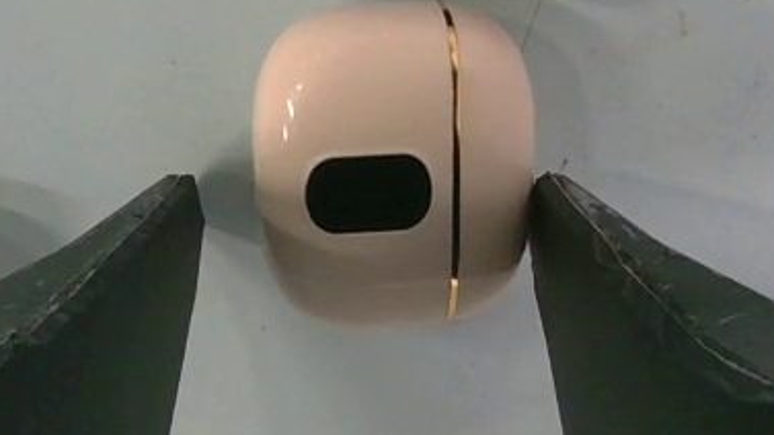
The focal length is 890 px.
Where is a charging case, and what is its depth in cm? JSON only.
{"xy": [384, 189], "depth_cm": 13.3}
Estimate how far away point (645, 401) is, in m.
0.09
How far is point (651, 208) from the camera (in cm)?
16.8
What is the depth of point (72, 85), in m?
0.14
